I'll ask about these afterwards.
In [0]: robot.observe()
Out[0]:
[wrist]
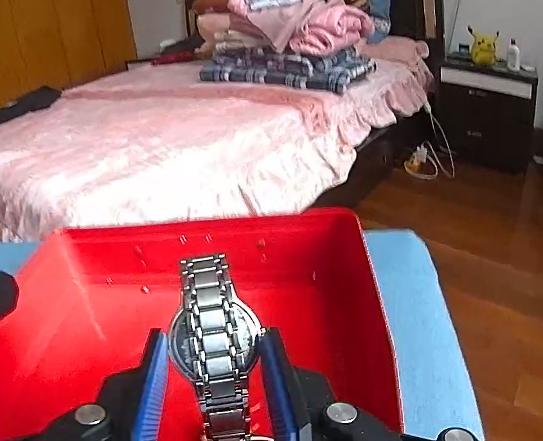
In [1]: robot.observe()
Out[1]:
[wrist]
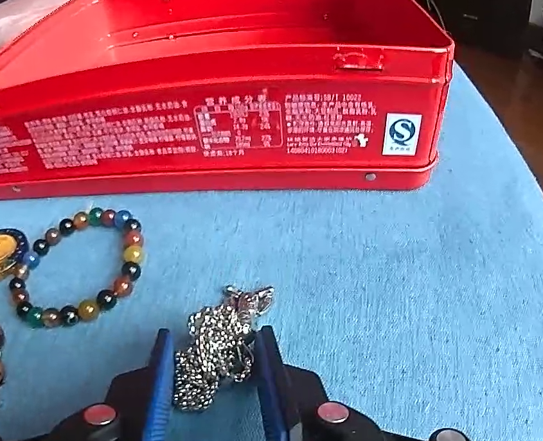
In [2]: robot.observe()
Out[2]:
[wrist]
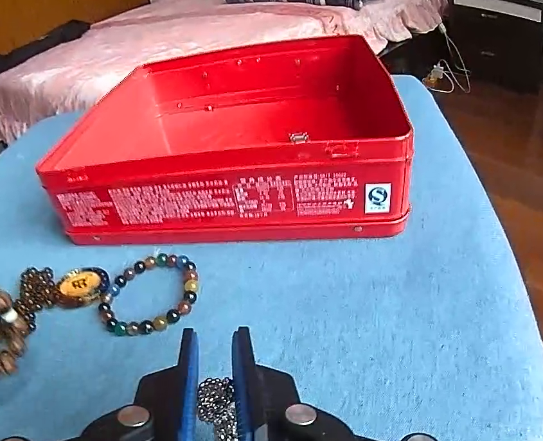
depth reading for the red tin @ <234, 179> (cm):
22.3
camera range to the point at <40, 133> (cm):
49.4
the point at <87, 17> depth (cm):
287.4
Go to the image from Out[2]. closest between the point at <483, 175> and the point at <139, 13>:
point at <483, 175>
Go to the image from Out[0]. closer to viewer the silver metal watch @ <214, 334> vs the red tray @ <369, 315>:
silver metal watch
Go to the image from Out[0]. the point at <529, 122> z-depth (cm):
147.4
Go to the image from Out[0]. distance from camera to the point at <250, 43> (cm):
129.1
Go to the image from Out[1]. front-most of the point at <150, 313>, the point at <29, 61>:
point at <150, 313>
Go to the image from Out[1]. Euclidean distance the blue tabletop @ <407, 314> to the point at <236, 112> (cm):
9.8
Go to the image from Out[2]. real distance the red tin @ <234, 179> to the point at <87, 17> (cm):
355.3
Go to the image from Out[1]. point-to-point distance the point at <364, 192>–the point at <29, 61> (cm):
23.0
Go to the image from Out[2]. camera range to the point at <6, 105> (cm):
127.4
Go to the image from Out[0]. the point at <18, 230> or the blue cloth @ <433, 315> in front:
blue cloth @ <433, 315>
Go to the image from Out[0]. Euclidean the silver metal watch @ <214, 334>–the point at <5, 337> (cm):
19.9
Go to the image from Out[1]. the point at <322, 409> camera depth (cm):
7.7
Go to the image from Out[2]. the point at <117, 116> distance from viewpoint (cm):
34.9
